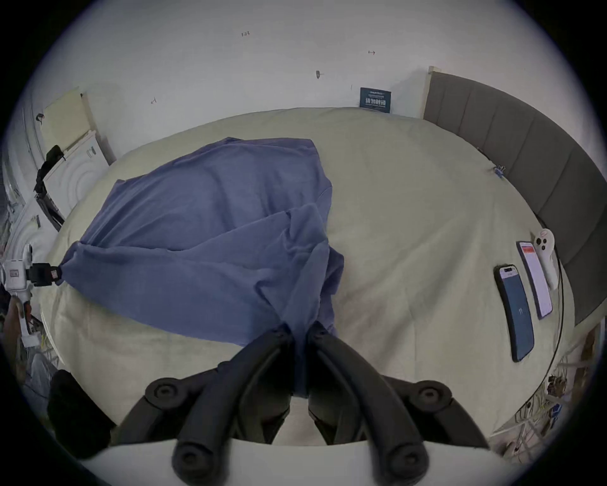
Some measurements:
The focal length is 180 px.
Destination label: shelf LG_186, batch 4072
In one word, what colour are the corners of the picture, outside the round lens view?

Black

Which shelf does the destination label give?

Shelf LG_186

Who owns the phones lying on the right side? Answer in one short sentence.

The photo can't show who owns the phones.

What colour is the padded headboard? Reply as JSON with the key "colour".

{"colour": "grey"}

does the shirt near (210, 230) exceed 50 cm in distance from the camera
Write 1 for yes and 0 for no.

0

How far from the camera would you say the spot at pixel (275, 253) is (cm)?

18.7

